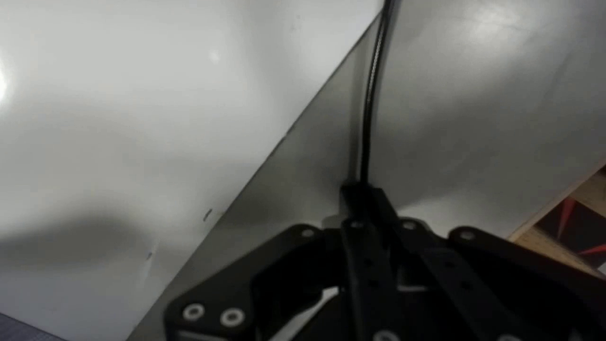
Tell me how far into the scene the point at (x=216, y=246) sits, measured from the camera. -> 17.4 cm
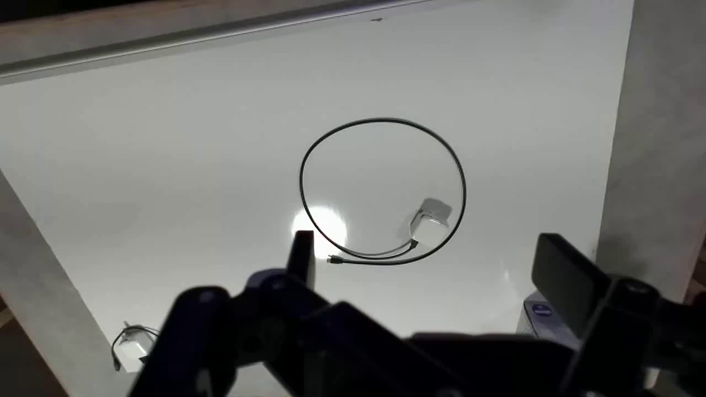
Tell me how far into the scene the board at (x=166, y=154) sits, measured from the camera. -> 60.2 cm
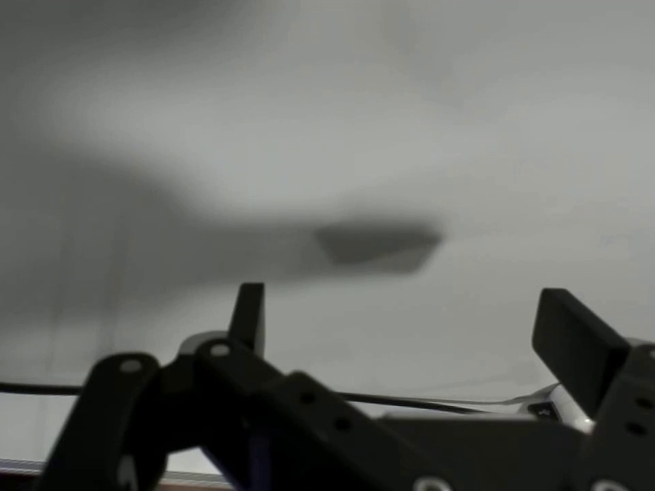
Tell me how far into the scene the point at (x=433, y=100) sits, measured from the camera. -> 15.3 cm
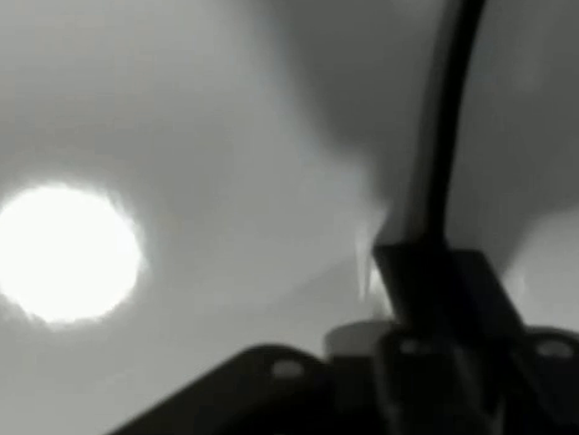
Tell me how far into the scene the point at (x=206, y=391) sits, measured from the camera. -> 11.4 cm
